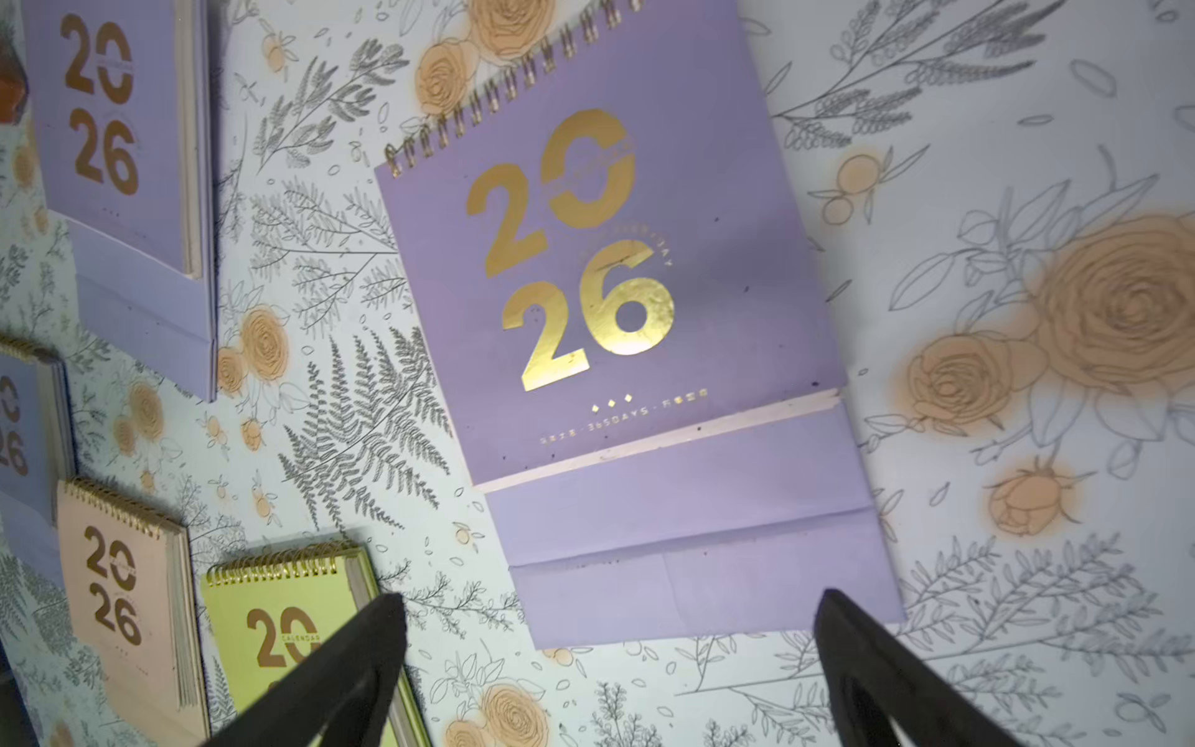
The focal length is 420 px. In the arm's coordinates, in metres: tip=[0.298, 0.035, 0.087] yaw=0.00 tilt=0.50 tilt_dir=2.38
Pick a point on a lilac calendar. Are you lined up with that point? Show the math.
Lilac calendar: pixel (615, 324)
Spot straight below the gripper: (675, 490)
Error right in the image ≈ -0.025 m
Error up in the image ≈ 0.061 m
Image right, in the arm's axes = (cos(yaw), sin(yaw)) = (cos(0.00), sin(0.00)) = (1.000, 0.000)
Image up, in the arm's axes = (-sin(yaw), cos(yaw)) = (0.000, 1.000)
Move = error right × image right + error up × image up = -0.025 × (1.000, 0.000) + 0.061 × (0.000, 1.000) = (-0.025, 0.061) m
Target = tip + move = (0.298, 0.035) + (-0.025, 0.061) = (0.273, 0.096) m
Distance to move = √((-0.025)² + 0.061²) = 0.066 m
Lined up (within 0.02 m)? 0.066 ≥ 0.02, so no
